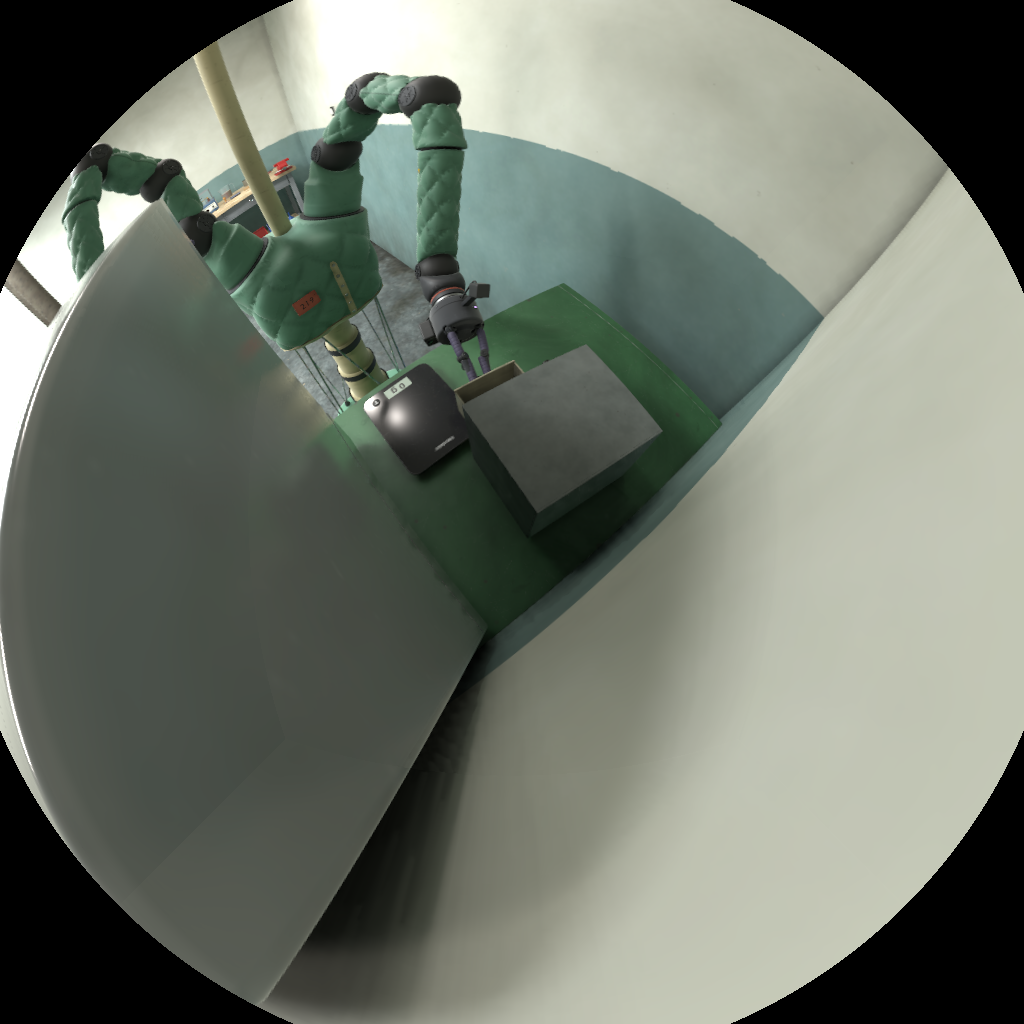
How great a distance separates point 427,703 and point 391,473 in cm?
55.6

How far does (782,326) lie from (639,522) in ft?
2.226

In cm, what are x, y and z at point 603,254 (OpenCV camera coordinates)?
(29.4, -82.6, 82.8)

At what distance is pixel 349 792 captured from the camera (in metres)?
0.048

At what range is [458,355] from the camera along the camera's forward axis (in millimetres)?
476

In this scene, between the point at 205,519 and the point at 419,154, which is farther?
the point at 419,154

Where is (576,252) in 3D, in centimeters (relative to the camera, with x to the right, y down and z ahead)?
(22.2, -89.5, 90.2)

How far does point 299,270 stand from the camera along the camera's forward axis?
1.641ft

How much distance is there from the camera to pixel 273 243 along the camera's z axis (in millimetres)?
446

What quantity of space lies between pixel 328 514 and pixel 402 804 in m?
0.161

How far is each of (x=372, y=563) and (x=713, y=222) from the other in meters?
0.961

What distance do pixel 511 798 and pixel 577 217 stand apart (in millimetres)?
1260

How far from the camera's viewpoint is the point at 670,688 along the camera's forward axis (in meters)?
0.069

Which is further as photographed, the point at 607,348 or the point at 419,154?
the point at 607,348

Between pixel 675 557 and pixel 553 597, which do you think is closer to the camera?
pixel 675 557

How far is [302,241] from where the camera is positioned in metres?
0.473

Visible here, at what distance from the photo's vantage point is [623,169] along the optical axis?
0.519 metres

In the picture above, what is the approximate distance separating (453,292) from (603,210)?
0.684 meters

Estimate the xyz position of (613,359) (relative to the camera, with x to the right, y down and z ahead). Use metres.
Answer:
(0.234, -0.352, 0.696)

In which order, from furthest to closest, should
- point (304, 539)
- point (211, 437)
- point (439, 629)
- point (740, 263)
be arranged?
point (740, 263)
point (439, 629)
point (304, 539)
point (211, 437)

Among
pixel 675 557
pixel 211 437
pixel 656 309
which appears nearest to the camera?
pixel 211 437

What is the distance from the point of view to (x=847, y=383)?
108mm

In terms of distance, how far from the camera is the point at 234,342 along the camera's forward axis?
17.2cm
